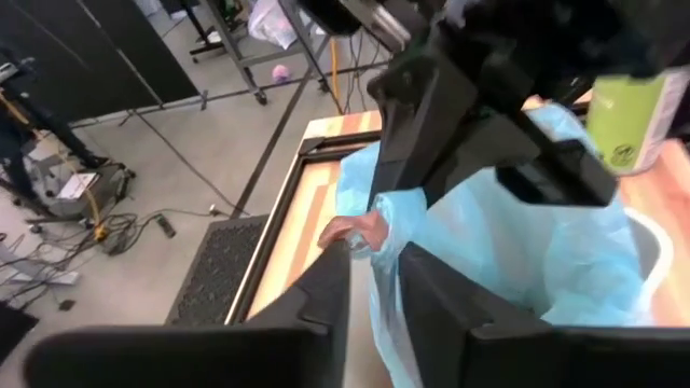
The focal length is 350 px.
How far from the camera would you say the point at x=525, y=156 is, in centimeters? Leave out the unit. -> 15.3
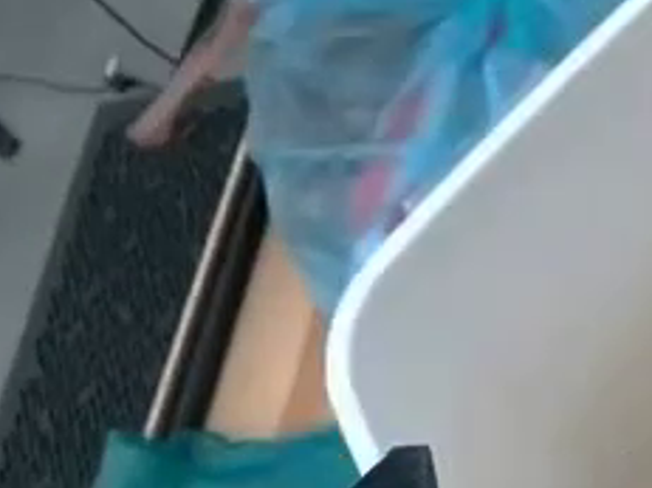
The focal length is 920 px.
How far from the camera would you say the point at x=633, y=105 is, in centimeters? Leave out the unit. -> 19.8
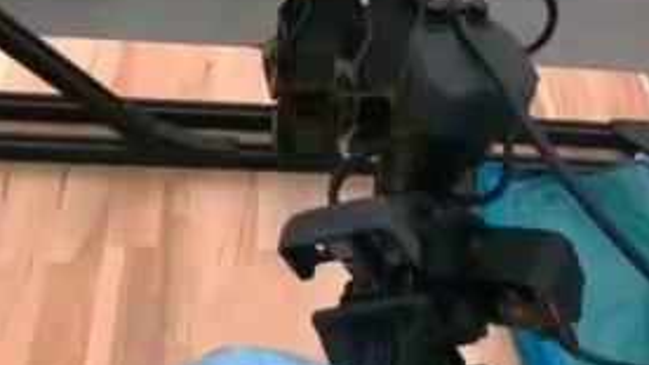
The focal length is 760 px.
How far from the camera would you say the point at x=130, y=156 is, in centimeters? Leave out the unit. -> 71.2
